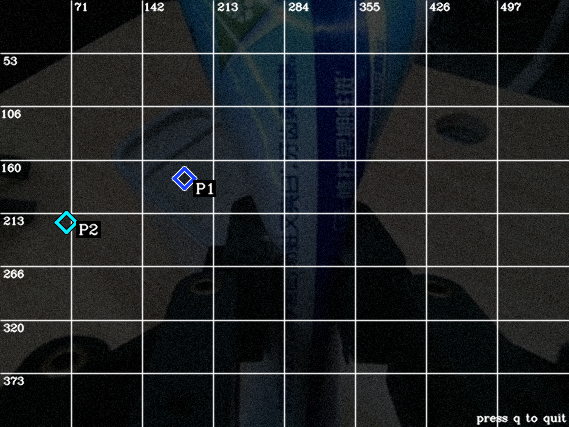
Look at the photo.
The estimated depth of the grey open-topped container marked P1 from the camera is 24.9 centimetres.
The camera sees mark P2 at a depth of 36.0 centimetres.
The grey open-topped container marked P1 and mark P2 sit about 18.4 centimetres from each other.
